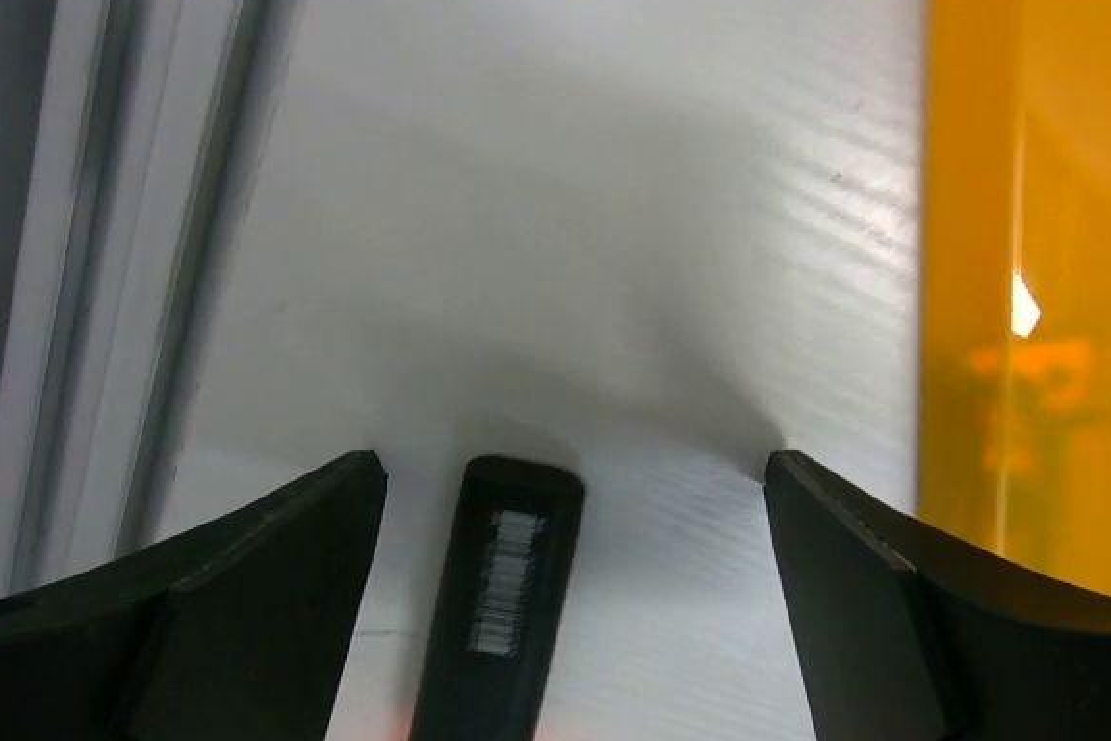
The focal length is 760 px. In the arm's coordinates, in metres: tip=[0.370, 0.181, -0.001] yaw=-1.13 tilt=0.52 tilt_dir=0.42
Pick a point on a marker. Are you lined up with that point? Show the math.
Marker: pixel (516, 509)
Spot straight below the gripper: (572, 466)
Offset right in the picture ~ -0.010 m
Offset up in the picture ~ -0.003 m
Picture right, in the arm's axes = (cos(yaw), sin(yaw)) = (cos(-1.13), sin(-1.13)) = (0.427, -0.904)
Picture up, in the arm's axes = (-sin(yaw), cos(yaw)) = (0.904, 0.427)
Move = offset right * picture right + offset up * picture up = -0.010 * (0.427, -0.904) + (-0.003) * (0.904, 0.427) = (-0.007, 0.008) m
Goal = tip + move = (0.370, 0.181) + (-0.007, 0.008) = (0.363, 0.189) m
Distance to move = sqrt((-0.007)**2 + 0.008**2) = 0.011 m
Lined up (within 0.02 m)? 0.011 < 0.02, so yes
